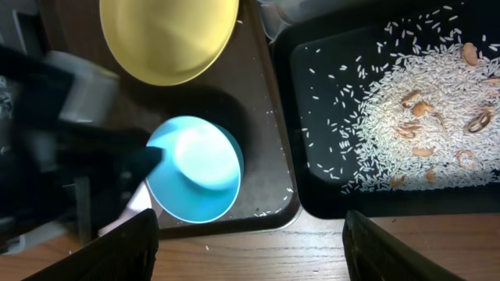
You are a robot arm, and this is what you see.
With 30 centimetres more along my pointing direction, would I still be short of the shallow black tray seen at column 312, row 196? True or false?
False
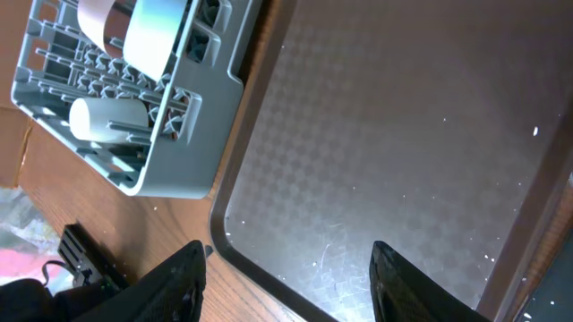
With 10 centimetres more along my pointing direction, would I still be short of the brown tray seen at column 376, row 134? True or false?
True
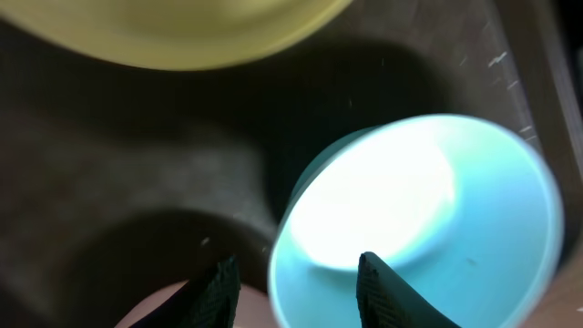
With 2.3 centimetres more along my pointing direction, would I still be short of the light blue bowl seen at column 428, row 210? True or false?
True
